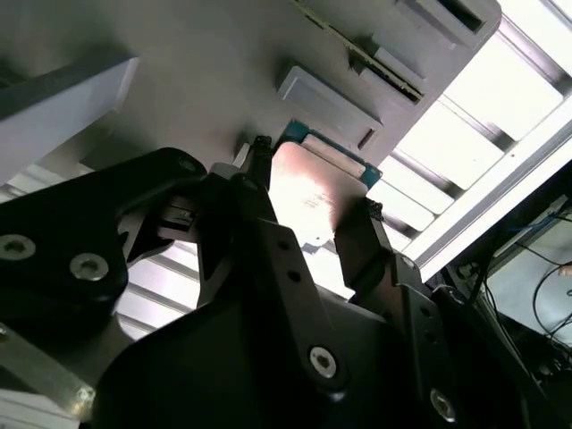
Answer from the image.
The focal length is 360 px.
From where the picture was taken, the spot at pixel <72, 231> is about 6.9 centimetres away.
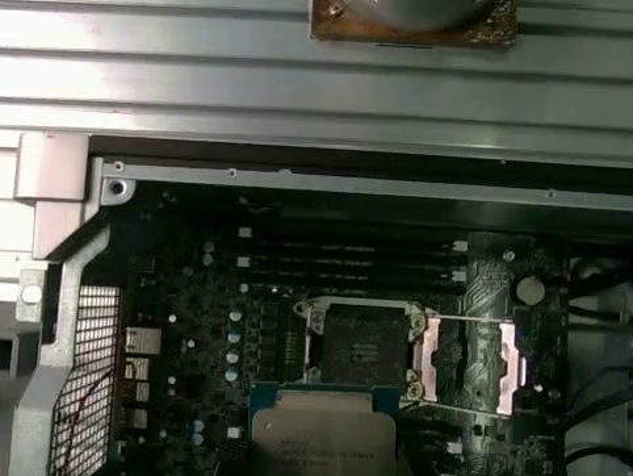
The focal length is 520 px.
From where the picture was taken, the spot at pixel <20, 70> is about 40.3 centimetres away.
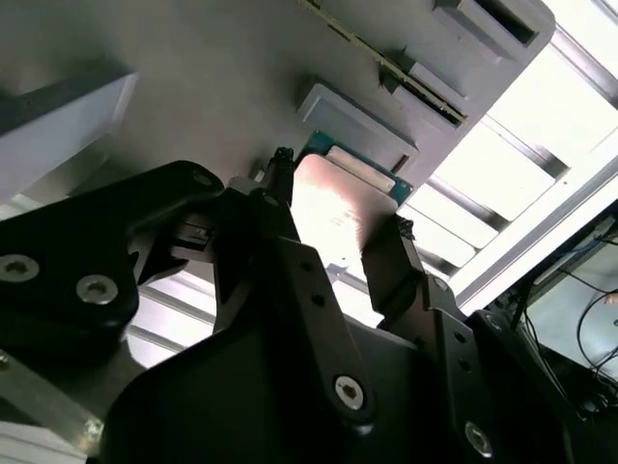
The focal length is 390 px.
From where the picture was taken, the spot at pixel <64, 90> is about 13.1 centimetres away.
